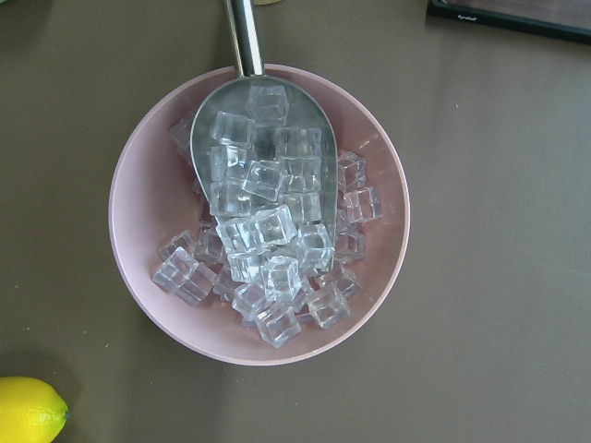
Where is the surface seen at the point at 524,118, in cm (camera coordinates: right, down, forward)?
(19.5, -8.7, 36.5)

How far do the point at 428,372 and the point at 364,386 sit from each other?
58 millimetres

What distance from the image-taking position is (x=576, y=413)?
371mm

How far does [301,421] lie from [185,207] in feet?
0.699

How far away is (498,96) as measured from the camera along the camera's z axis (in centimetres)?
36.5

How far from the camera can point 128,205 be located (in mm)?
294

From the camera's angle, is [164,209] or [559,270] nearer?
[164,209]

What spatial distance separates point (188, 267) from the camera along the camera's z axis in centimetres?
31.3

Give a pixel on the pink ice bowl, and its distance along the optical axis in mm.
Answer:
(138,231), 306 mm

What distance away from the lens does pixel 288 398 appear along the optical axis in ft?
1.236

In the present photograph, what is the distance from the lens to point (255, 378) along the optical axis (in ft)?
1.238

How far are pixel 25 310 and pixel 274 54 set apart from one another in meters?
0.316

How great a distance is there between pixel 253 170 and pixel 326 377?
20.2cm

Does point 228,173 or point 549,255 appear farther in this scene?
point 549,255

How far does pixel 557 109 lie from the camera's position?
0.364 meters

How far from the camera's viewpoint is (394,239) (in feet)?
0.957

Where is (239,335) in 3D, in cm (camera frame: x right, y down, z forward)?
(-4.2, 8.5, 31.3)
